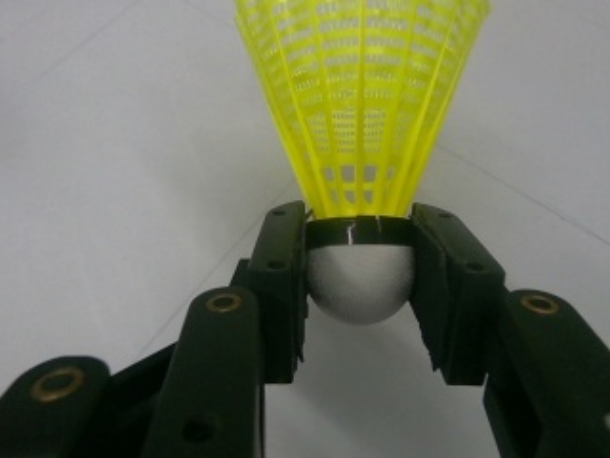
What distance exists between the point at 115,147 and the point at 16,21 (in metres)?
0.09

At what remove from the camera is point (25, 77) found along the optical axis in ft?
0.60

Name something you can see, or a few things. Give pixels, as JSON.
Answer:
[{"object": "yellow shuttlecock", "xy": [361, 105]}]

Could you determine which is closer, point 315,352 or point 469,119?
point 315,352

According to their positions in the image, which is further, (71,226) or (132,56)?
(132,56)

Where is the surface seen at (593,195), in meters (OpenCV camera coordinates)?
(0.107, -0.012, 0.148)

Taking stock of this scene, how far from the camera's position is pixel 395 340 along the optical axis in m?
0.13

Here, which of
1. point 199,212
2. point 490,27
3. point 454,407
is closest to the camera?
point 454,407

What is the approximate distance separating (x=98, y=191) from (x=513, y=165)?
6.20 inches

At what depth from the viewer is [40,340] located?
0.14m

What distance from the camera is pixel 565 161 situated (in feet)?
0.51

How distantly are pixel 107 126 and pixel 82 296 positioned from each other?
0.07 metres

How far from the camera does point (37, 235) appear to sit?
15.3 centimetres

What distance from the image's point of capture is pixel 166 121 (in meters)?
0.17

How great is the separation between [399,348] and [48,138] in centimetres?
15.6

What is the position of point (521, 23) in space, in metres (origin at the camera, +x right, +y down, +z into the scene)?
(0.098, -0.093, 0.182)

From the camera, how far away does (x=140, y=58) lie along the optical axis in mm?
184

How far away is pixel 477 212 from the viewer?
0.483 ft
